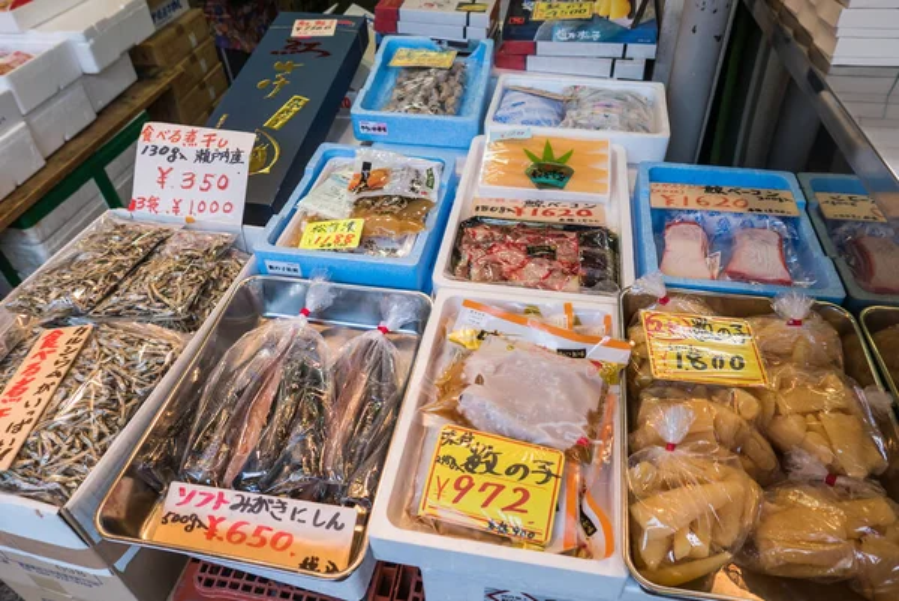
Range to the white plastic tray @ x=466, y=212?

Approximately 103.9cm.

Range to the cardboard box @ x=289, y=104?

Approximately 125.0cm.

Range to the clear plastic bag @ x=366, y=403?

Approximately 83.7cm.

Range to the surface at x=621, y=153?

Approximately 111.1cm.

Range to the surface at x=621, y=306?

Approximately 86.6cm.

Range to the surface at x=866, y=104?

Approximately 86.9cm.

